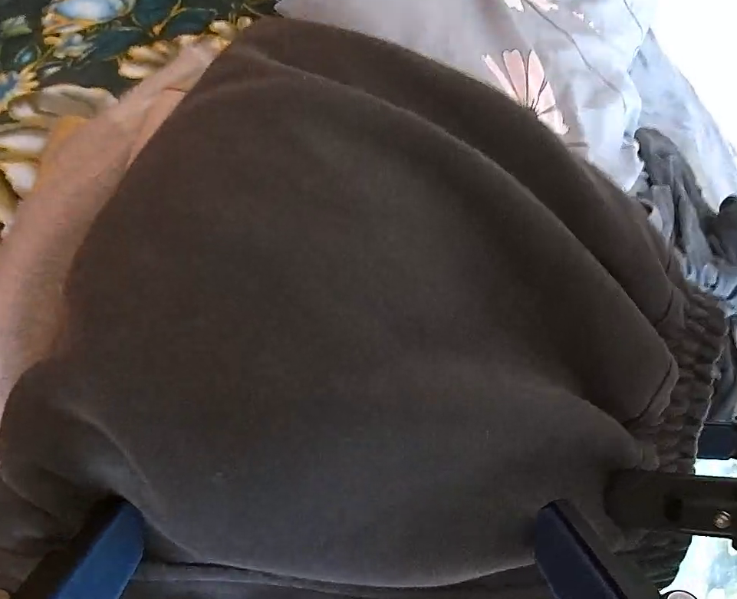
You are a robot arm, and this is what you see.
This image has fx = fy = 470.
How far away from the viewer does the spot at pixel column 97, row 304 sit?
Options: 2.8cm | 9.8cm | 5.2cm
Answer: 9.8cm
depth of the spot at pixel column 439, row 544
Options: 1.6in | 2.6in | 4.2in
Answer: 4.2in
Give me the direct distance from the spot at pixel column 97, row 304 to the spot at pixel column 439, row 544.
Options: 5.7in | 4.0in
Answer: 4.0in
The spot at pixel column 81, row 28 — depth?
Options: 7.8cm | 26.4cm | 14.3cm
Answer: 26.4cm
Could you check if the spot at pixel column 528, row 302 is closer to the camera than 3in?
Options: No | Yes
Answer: No
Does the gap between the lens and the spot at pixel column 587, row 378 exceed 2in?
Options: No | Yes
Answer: Yes
